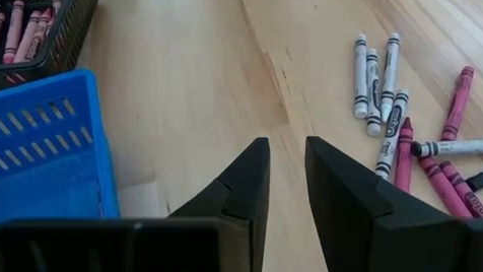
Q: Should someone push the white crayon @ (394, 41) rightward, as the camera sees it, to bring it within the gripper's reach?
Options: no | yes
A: no
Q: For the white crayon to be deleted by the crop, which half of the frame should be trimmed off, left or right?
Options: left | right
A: right
